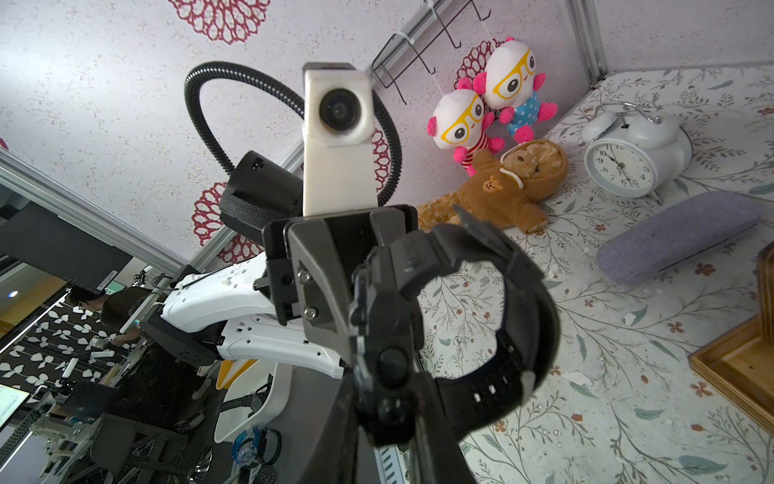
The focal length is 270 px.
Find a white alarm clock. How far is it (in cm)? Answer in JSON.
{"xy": [638, 153], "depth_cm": 36.3}
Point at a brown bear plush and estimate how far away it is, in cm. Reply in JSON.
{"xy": [501, 194], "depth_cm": 52.3}
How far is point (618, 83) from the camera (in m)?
0.594
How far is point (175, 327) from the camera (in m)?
0.373
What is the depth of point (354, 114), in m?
0.143
